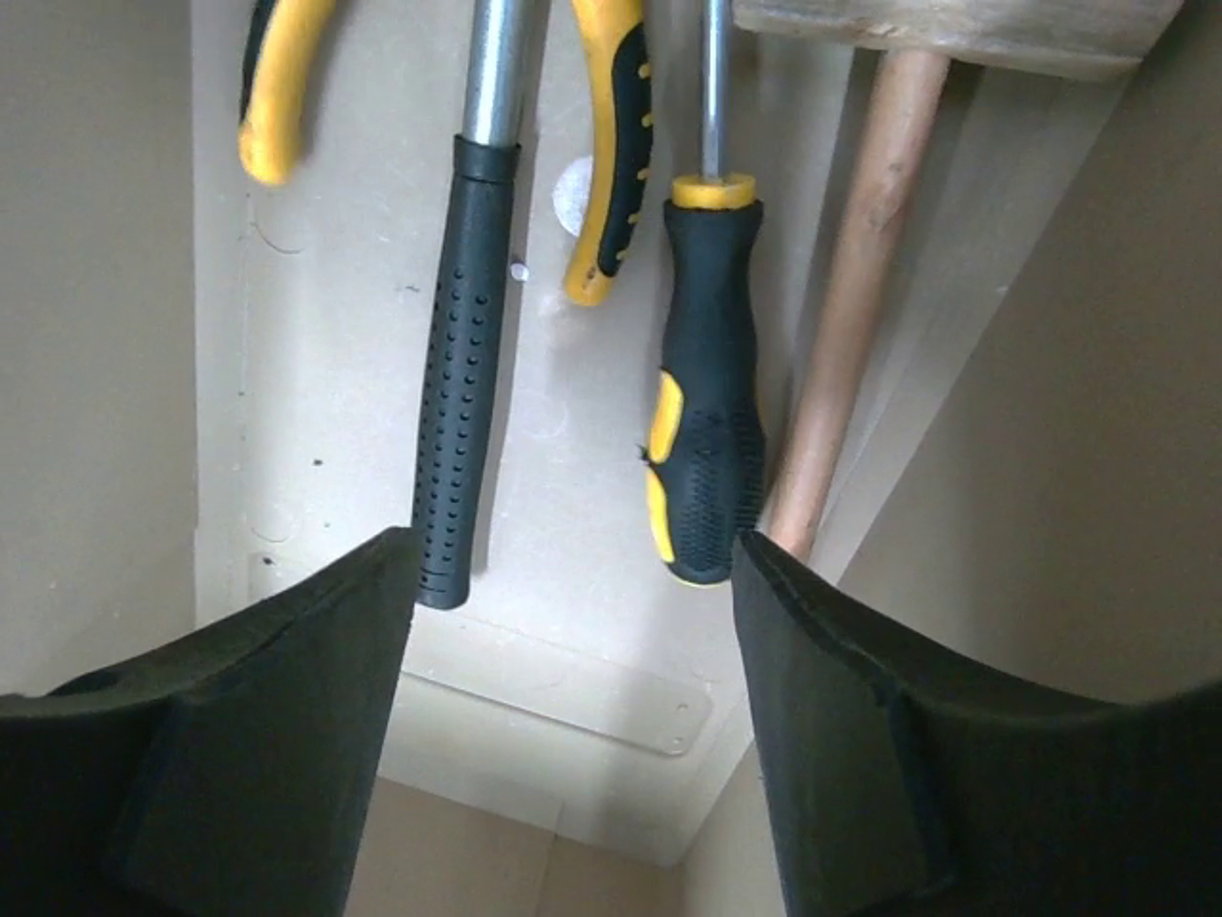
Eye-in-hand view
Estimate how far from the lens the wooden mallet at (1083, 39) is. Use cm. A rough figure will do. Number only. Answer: 13
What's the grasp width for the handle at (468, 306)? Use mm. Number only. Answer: 18
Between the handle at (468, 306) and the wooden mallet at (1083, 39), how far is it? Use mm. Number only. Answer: 131
